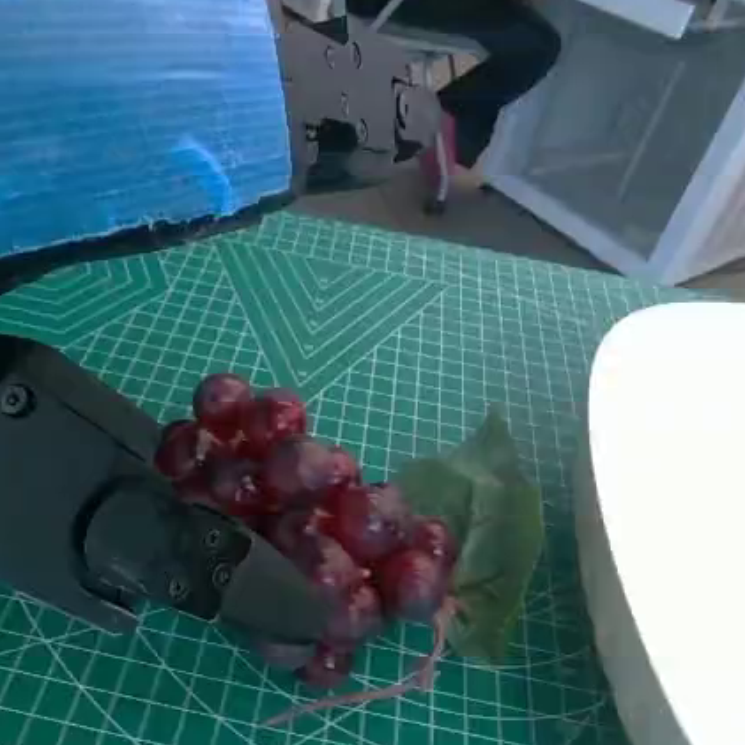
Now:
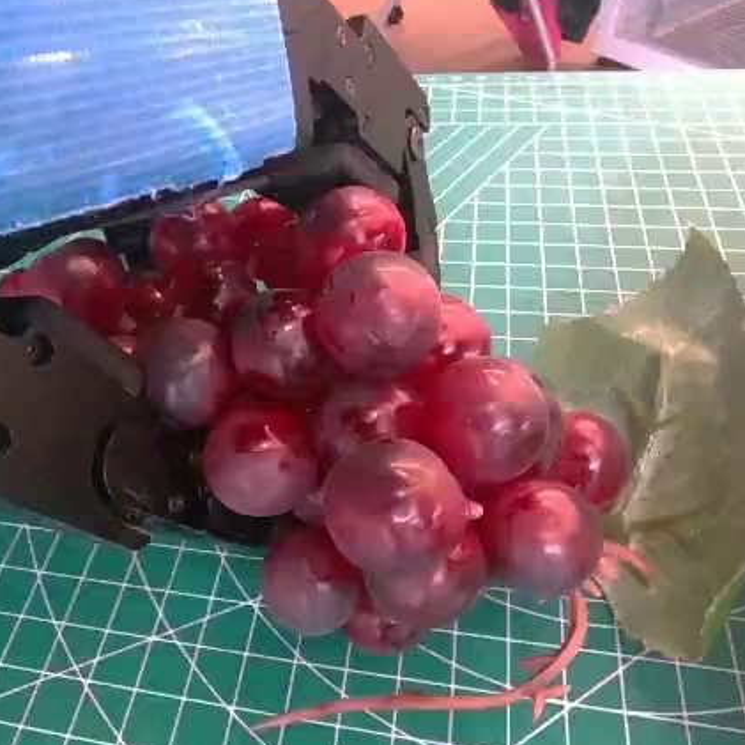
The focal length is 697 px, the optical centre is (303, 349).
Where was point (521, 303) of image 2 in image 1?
[425, 413]
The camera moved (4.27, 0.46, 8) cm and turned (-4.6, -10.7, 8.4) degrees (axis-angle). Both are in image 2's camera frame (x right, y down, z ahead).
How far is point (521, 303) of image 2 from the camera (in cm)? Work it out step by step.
Same point in image 1: (425, 413)
Lens distortion: small
Corrected for the turn = (425, 413) rotated by (4.6, 10.7, -8.4) degrees = (569, 330)
Shift in x = 569 - 521 = 48 px
Pixels from centre = 569 - 303 = 266 px
Depth = (focal length · move right - pixels from centre · move ahead) / shift = (697 · 4.27 - 266 · 8) / 48 = (2976.19 - 2128) / 48 = 848.19 / 48 = 17.7 cm
